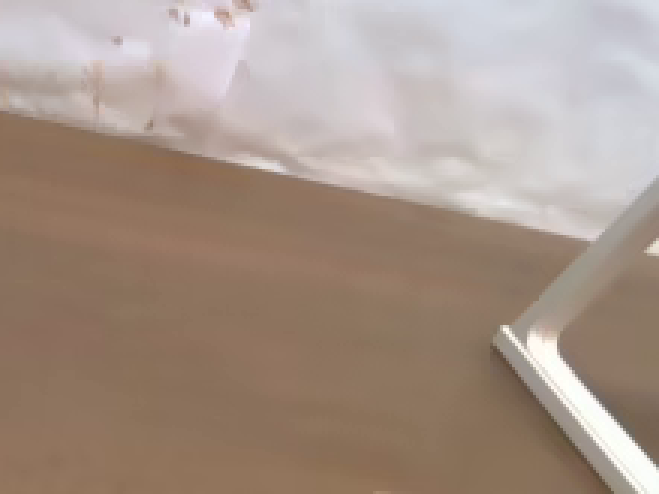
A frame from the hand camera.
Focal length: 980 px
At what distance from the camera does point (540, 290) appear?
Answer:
716 millimetres
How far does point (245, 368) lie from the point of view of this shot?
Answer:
471 millimetres
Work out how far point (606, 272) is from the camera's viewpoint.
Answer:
569 millimetres
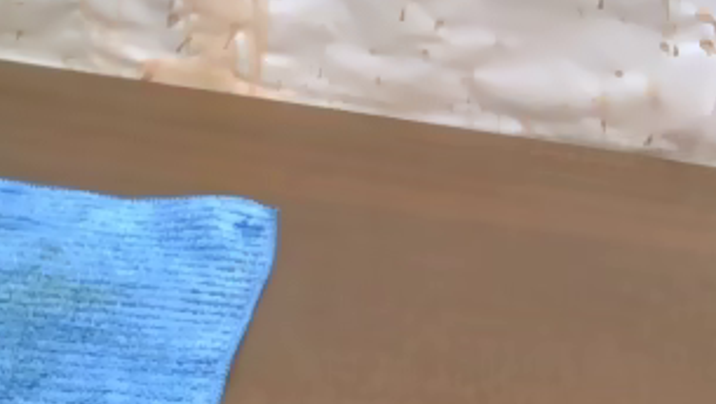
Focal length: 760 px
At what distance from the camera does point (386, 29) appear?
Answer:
589 millimetres
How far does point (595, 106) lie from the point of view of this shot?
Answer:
602 millimetres
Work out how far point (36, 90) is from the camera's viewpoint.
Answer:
570 millimetres
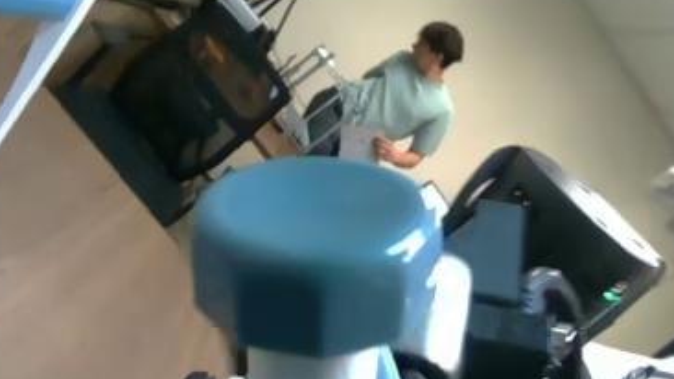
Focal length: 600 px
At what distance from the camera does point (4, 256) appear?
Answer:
579 millimetres
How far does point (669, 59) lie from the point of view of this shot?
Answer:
4292 millimetres
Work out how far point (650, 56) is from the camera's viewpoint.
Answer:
4422 millimetres
